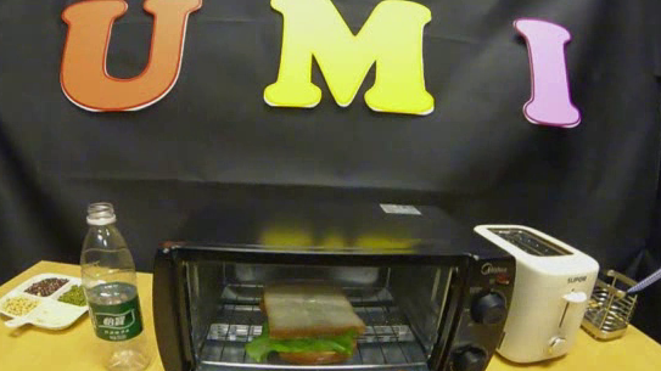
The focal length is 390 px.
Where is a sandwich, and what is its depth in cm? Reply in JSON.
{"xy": [311, 329], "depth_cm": 36.3}
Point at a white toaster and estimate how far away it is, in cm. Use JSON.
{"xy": [554, 268], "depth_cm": 38.2}
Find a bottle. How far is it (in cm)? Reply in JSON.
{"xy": [105, 253], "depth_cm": 34.6}
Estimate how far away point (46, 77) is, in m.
0.631
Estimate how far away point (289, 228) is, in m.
0.385
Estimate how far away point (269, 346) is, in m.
0.360
